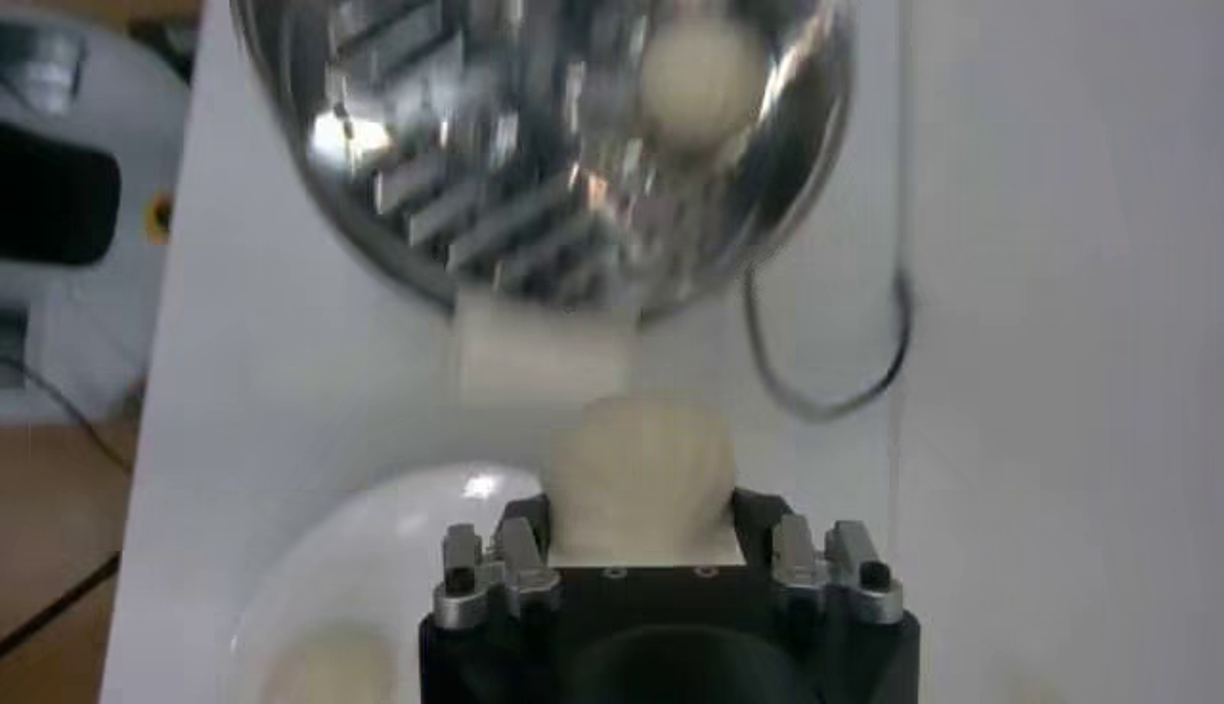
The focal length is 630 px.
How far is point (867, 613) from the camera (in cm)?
15.0
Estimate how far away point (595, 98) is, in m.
0.37
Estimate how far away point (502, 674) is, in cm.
13.2
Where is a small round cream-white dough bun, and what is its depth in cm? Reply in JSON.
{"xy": [708, 58], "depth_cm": 34.5}
